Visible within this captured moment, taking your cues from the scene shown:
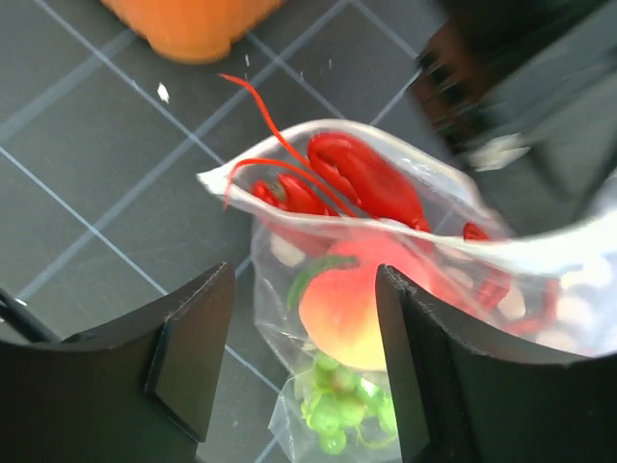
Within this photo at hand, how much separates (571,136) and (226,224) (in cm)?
24.5

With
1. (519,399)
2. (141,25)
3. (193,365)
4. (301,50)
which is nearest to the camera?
(519,399)

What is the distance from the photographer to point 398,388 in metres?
0.113

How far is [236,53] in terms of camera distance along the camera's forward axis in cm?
34.1

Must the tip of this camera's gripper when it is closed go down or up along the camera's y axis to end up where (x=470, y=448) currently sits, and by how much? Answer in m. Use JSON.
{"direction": "down", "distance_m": 0.022}

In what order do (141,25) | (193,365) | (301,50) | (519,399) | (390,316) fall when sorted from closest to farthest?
(519,399)
(193,365)
(390,316)
(141,25)
(301,50)

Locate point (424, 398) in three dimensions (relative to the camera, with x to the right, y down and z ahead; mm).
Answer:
(27, 39, 88)

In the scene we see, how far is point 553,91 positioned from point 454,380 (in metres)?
0.078

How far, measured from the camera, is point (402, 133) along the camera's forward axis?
357mm

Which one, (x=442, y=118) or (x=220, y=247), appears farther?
(x=220, y=247)

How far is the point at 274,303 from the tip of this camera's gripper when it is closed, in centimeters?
16.4

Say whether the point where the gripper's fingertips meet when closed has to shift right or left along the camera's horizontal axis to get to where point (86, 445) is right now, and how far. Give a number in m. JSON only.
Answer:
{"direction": "left", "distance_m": 0.033}

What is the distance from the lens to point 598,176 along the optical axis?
13.5cm

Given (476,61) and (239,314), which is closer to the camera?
(476,61)

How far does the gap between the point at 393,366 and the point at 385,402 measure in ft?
0.495

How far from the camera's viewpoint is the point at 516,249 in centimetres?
15.8

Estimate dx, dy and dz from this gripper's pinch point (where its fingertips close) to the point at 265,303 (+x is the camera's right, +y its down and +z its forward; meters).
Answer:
(-0.033, 0.040, 0.156)

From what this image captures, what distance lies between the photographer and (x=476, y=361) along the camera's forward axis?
0.065 meters

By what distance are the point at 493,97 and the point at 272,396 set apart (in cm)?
26.7

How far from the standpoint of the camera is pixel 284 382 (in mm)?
296

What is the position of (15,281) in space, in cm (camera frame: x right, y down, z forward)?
(-21.6, 3.7, 27.5)

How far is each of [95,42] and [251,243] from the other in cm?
21.7

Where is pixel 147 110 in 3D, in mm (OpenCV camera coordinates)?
(-137, -102, 316)

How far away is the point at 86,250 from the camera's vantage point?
0.943 feet

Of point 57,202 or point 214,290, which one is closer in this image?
point 214,290

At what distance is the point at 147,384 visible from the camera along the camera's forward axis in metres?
0.074

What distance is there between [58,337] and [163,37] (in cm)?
23.9
